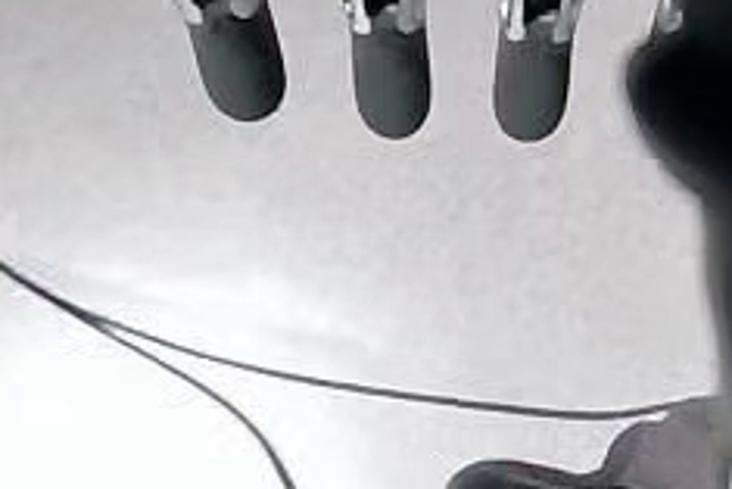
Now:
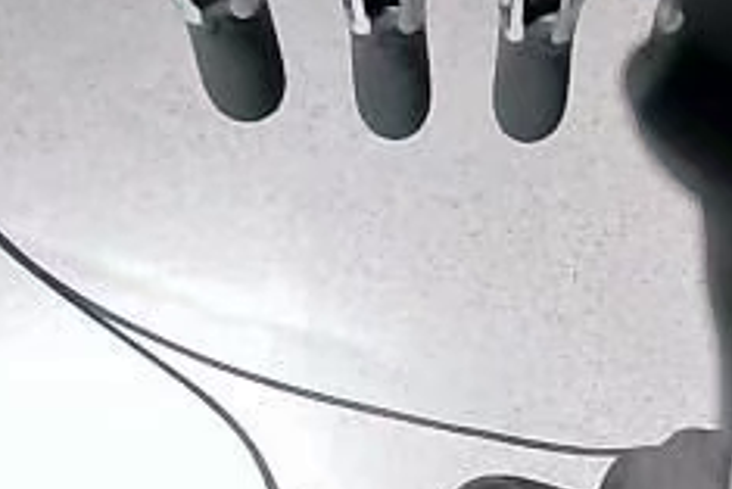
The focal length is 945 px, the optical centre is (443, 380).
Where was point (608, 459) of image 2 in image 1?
[609, 434]
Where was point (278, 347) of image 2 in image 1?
[265, 337]
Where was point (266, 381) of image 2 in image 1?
[260, 370]
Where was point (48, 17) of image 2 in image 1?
[4, 21]
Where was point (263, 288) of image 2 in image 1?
[241, 284]
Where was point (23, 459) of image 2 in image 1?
[12, 473]
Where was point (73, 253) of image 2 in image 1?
[47, 261]
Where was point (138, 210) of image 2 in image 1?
[109, 212]
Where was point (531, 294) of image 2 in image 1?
[514, 272]
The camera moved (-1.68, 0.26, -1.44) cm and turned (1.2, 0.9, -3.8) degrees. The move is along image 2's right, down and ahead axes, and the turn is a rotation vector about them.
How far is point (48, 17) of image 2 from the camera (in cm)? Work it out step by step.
Match in image 1: (4, 21)
Lens distortion: small
Without the rotation = (4, 21) rotated by (-1.2, -0.9, 3.8) degrees = (14, 12)
Parallax in x = 14 - 48 = -34 px
Pixels from centre = 14 - 443 = -429 px
Depth = (focal length * move right - pixels from centre * move ahead) / parallax = (945 * (-1.68) - (-429) * (-1.44)) / (-34) = (-1587.6 - 617.76) / (-34) = -2205.36 / (-34) = 64.9 cm
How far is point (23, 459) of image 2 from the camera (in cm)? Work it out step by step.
Match in image 1: (12, 473)
Lens distortion: small
Without the rotation = (12, 473) rotated by (-1.2, -0.9, 3.8) degrees = (-13, 464)
Parallax in x = -13 - 23 = -36 px
Pixels from centre = -13 - 443 = -456 px
Depth = (focal length * move right - pixels from centre * move ahead) / parallax = (945 * (-1.68) - (-456) * (-1.44)) / (-36) = (-1587.6 - 656.64) / (-36) = -2244.24 / (-36) = 62.3 cm
